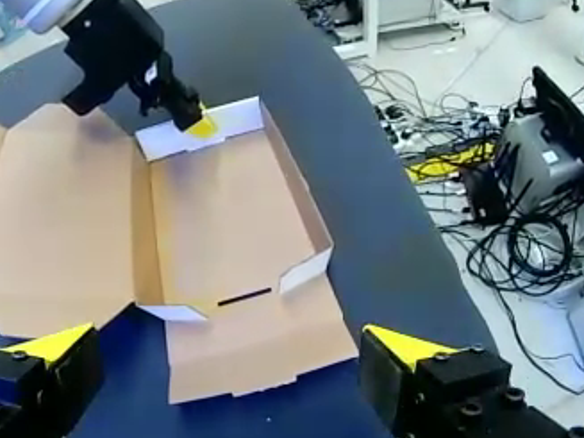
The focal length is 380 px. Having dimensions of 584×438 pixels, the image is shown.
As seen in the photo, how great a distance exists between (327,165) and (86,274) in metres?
0.24

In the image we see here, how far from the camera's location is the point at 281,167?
1.205 ft

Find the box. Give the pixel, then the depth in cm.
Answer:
(213, 215), 34.4 cm

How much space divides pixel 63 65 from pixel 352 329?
0.65 m

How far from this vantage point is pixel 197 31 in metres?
0.55

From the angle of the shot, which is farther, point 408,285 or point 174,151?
point 174,151

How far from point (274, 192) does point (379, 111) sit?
1.18 m

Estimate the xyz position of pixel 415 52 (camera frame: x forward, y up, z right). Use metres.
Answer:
(1.709, 0.817, 0.649)

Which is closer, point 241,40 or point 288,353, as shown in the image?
point 288,353

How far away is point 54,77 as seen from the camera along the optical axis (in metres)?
0.54

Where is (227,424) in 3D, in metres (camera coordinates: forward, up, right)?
(0.246, -0.152, -0.042)

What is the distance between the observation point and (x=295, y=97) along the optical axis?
0.43 metres

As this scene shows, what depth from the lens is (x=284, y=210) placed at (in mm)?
342

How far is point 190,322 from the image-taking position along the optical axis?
0.29 meters

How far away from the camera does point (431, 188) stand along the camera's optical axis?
114.6 cm

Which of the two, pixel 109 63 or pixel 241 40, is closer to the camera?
pixel 109 63

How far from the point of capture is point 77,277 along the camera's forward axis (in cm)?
25.1

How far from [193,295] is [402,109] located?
136.0 cm
